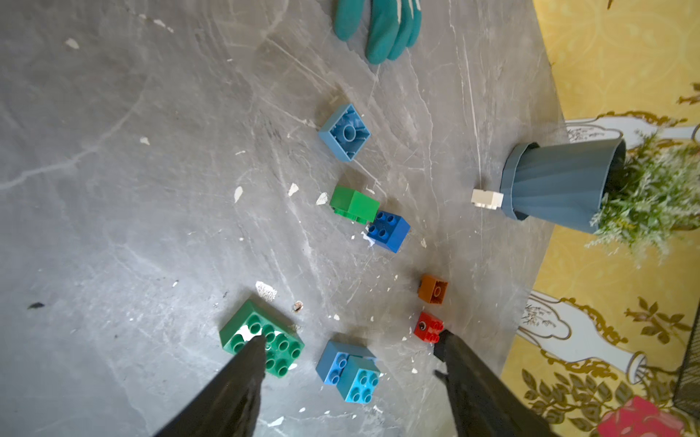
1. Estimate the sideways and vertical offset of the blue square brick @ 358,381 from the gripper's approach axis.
7 mm to the right, then 157 mm down
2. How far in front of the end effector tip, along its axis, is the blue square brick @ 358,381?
around 80 mm
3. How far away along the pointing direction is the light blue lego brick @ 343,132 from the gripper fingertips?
around 147 mm
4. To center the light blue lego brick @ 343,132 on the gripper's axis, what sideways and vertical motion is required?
6 mm to the left, then 51 mm up
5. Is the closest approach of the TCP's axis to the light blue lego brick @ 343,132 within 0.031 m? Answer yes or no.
no
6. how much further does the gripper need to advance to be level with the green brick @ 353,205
around 127 mm
